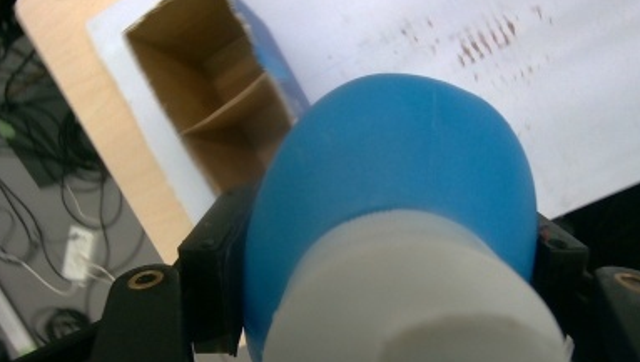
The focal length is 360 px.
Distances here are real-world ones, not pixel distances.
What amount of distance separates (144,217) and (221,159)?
24.6cm

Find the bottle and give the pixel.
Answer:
(391, 175)

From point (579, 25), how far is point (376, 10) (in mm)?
235

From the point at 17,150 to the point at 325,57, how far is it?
4.478 ft

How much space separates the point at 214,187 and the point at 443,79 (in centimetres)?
30.1

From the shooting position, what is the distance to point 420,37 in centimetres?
43.8

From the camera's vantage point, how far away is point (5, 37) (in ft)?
4.016

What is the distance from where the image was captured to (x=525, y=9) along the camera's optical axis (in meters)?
0.418

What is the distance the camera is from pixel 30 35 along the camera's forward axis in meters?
0.521

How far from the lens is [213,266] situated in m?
0.071

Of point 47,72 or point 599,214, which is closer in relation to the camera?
point 599,214

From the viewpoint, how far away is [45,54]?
52.2 cm

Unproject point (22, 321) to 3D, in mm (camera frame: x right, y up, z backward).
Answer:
(-1166, -551, -1434)

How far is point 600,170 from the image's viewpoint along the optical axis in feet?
1.438

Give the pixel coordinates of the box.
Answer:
[216, 109]

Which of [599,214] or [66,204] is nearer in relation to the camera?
[599,214]

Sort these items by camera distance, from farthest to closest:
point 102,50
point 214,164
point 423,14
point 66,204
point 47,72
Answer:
point 66,204 → point 47,72 → point 102,50 → point 423,14 → point 214,164

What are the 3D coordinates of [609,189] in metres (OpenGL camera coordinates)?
(0.361, -0.010, -0.441)

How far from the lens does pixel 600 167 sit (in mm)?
437
